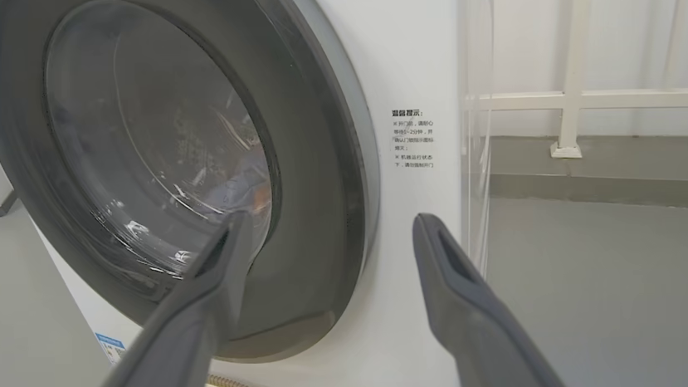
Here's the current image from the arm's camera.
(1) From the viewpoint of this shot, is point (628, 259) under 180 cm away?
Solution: yes
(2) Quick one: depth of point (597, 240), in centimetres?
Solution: around 87.0 cm
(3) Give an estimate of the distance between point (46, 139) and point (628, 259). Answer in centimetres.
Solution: around 98.6 cm
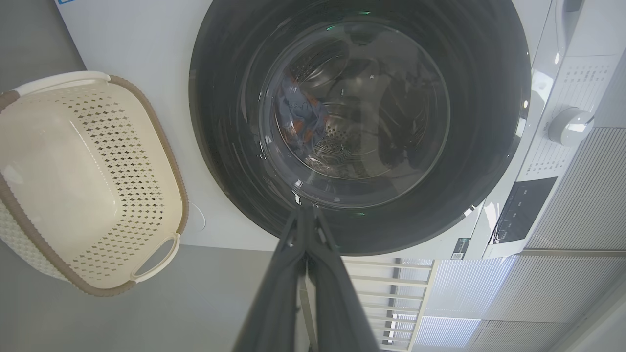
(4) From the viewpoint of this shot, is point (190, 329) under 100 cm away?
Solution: yes
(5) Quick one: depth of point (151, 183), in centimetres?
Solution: around 44.8 cm
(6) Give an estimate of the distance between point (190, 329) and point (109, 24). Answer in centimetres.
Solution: around 72.1 cm
